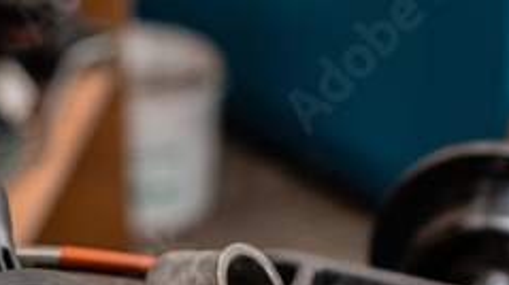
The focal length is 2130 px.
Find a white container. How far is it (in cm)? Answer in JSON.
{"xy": [171, 128], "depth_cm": 270.7}
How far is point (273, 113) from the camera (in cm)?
290.5
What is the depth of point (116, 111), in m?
2.596
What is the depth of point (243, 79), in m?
2.918
